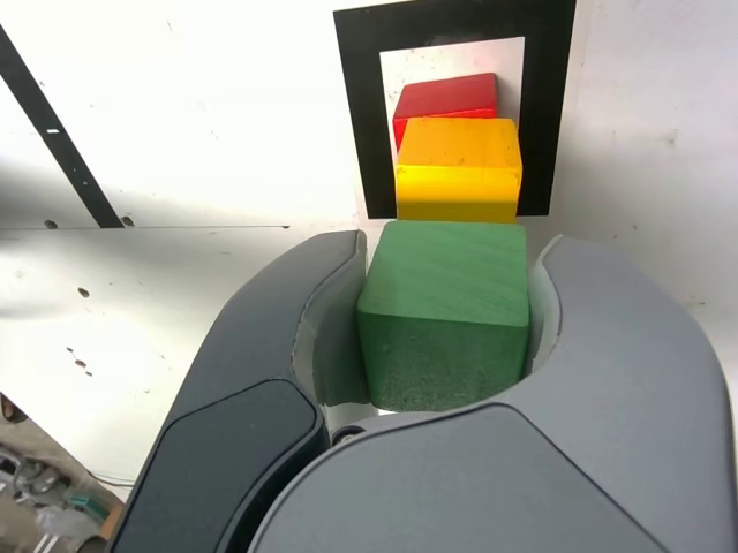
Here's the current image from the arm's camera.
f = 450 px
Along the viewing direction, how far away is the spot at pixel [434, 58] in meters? 0.197 m.
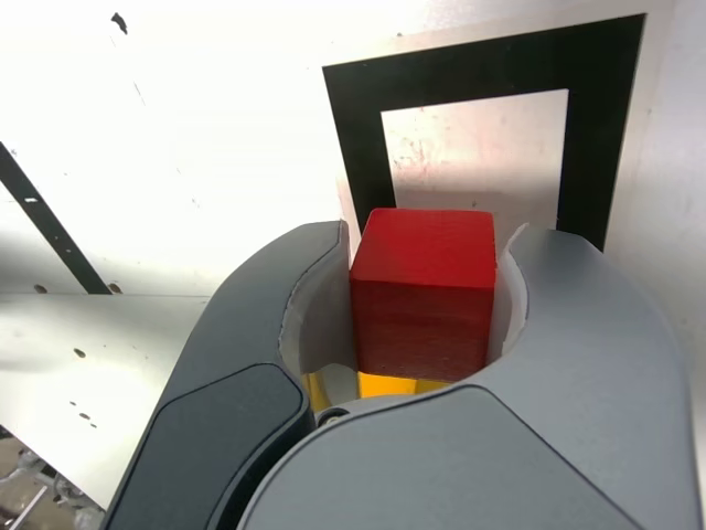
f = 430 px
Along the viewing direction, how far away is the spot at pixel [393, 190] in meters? 0.175 m.
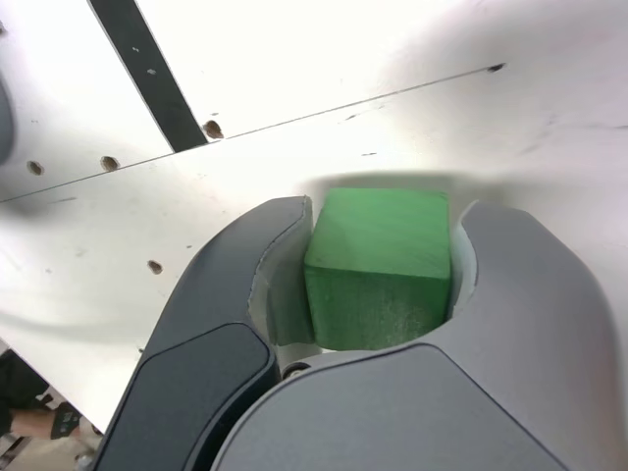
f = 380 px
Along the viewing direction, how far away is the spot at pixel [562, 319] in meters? 0.065 m.
